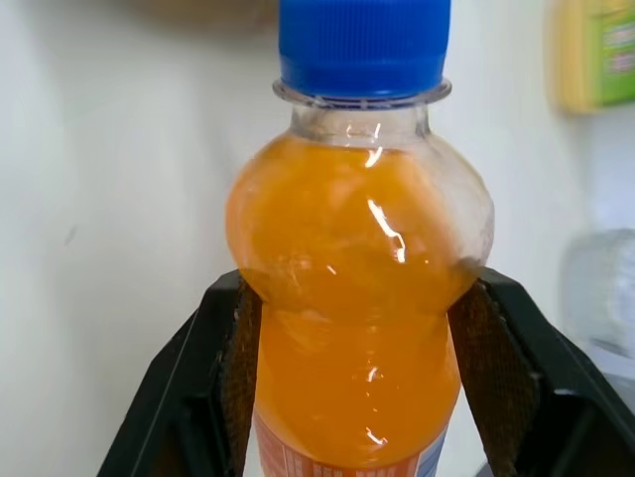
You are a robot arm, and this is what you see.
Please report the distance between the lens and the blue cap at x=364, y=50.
Roughly 5.9 cm.
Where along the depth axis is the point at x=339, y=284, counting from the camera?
It's roughly 7.3 cm from the lens.
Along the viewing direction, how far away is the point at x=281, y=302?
It's 7.9 cm away.
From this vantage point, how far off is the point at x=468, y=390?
Estimated at 9.0 cm.
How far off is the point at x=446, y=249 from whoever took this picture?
Its depth is about 7.4 cm.
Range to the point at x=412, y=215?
About 7.2 cm.
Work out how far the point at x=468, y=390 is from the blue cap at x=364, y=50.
The distance is about 7.6 cm.
